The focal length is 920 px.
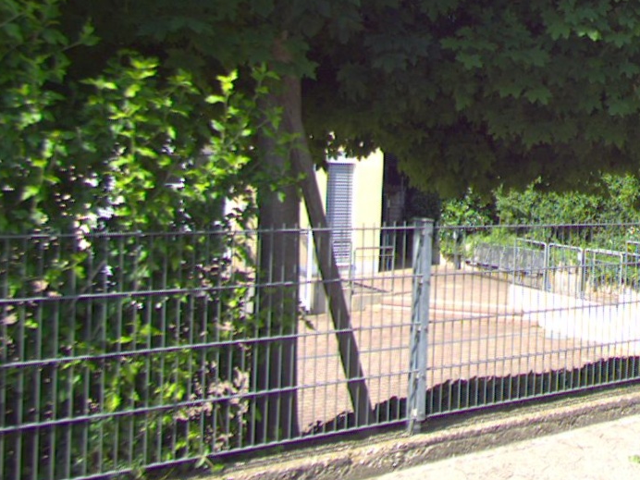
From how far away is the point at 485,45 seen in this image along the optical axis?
457cm

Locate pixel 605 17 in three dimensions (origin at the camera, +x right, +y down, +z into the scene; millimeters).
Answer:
(1415, -1079, 4395)

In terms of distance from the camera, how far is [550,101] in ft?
15.3

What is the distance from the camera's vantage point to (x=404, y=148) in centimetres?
599

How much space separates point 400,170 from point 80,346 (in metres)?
10.1

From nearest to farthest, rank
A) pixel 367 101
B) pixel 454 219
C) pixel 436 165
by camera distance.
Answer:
pixel 367 101 < pixel 436 165 < pixel 454 219

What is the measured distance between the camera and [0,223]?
148 inches

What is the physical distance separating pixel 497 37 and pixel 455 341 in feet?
37.9

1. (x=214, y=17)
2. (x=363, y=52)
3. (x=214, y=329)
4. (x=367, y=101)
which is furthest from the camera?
(x=214, y=329)

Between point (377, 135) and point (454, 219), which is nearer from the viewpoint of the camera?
point (377, 135)

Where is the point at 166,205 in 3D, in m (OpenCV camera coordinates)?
(-0.53, -0.13, 3.54)

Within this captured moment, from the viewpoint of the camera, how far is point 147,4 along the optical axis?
3903mm

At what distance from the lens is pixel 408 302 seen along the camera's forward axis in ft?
60.5

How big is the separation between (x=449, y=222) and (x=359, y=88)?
62.2 ft

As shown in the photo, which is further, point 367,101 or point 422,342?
point 422,342

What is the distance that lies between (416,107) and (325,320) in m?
12.7

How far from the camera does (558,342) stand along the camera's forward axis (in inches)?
620

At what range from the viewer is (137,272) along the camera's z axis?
3.49m

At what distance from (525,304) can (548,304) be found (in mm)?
705

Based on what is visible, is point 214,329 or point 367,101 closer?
point 367,101

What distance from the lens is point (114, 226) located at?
3.49 metres

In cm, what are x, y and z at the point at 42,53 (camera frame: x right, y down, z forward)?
(-109, -74, 403)

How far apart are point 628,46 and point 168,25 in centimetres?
221
